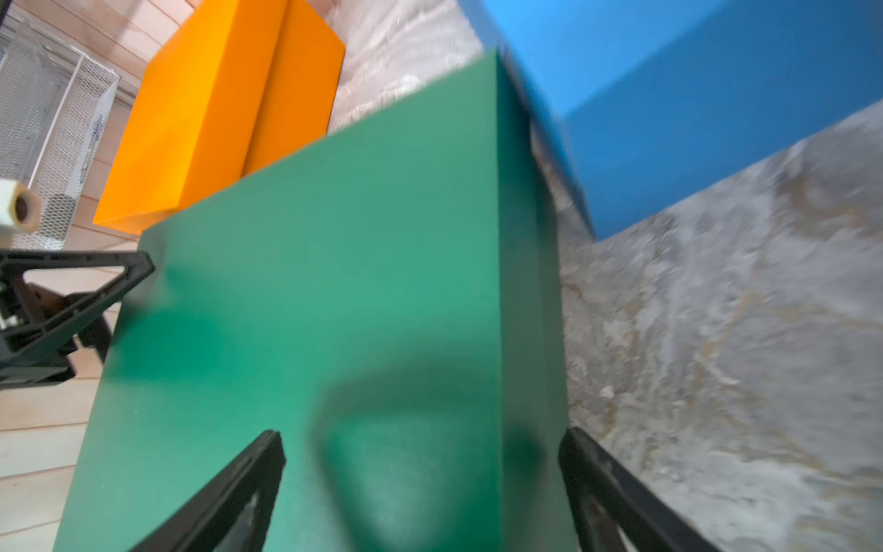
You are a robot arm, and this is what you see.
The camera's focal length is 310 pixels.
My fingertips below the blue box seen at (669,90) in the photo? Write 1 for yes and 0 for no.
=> 1
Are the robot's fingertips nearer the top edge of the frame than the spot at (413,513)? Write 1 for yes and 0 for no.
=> 1
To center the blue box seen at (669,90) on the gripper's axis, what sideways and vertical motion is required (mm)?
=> right by 70 mm and up by 91 mm
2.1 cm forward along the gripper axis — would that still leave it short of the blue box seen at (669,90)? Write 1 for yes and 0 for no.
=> 1
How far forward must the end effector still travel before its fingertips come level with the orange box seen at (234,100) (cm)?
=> 25.6 cm
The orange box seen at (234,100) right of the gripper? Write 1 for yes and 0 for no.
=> 0
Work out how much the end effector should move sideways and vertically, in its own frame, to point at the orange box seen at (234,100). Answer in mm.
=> left by 177 mm and up by 92 mm
